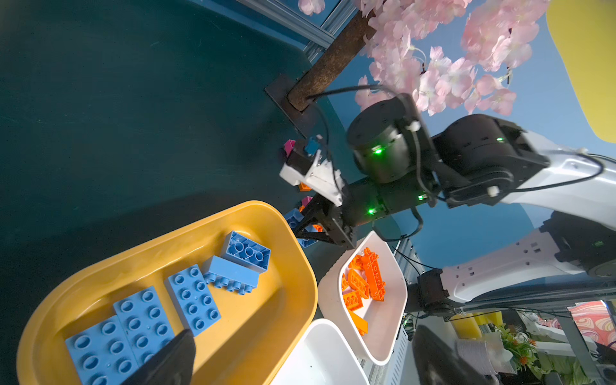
How far left/right, up/down and in/out from the fingertips is the blue brick at 99,348 in inches?

6.4 inches left, then 3.2 inches down, then 2.0 inches forward.

how much distance between gripper fingers and the light-blue plastic brick at 229,276
Measure in inches.

Roughly 7.2 inches.

Find: distance between gripper tips and the orange brick at 358,284. Measure in inches.

Roughly 15.5 inches.

